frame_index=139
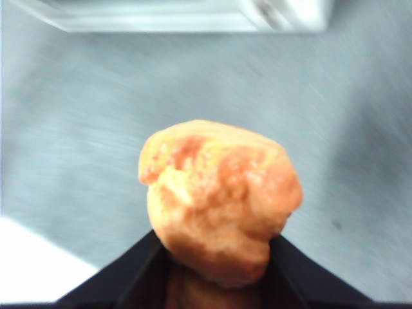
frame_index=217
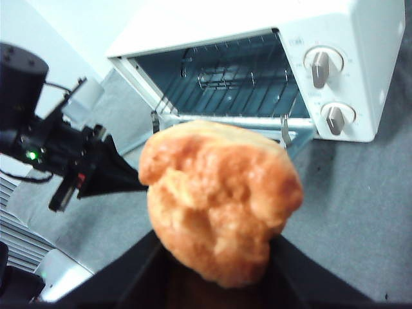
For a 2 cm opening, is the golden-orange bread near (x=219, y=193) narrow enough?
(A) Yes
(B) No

B

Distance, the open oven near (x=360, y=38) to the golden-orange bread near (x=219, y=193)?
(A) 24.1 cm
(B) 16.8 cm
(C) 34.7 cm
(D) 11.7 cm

A

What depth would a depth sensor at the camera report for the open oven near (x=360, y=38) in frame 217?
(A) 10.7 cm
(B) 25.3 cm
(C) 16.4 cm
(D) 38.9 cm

B

